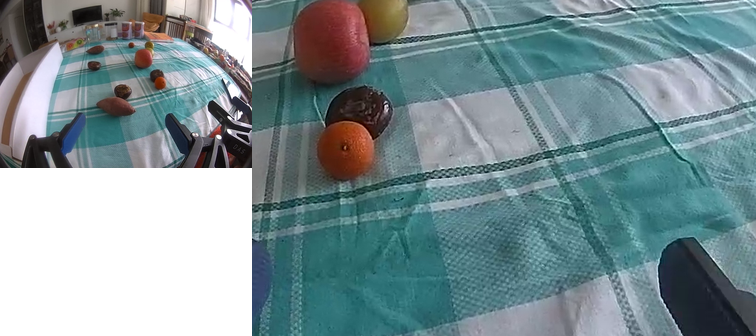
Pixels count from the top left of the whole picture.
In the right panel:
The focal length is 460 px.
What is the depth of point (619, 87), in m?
0.339
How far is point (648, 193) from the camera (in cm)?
25.2
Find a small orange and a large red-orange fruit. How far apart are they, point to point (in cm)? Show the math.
Small orange: pixel (347, 150), depth ≈ 26.3 cm
Large red-orange fruit: pixel (331, 41), depth ≈ 32.6 cm
Gap across the image ≈ 7.8 cm
Depth gap = 32.6 - 26.3 = 6.3 cm
Distance = √(gap across the image² + depth gap²) = √(7.8² + 6.3²) = 10.0 cm
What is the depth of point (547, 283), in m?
0.210
